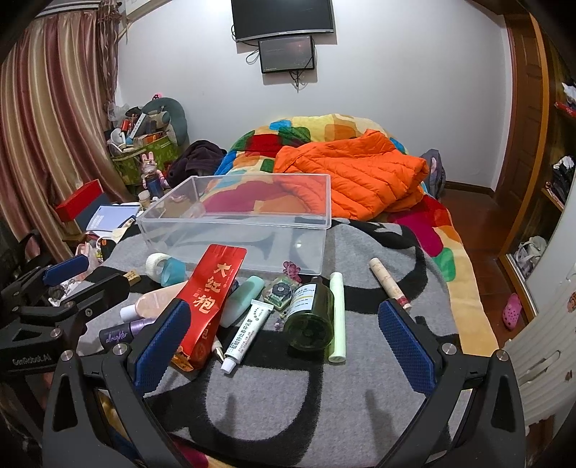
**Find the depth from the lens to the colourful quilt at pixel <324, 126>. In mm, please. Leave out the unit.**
868

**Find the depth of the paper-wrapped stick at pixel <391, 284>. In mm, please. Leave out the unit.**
228

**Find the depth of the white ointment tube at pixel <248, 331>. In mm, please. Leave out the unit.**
192

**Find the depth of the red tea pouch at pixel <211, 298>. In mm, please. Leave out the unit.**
199

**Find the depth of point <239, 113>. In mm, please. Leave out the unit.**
1620

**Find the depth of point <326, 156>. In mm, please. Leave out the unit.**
640

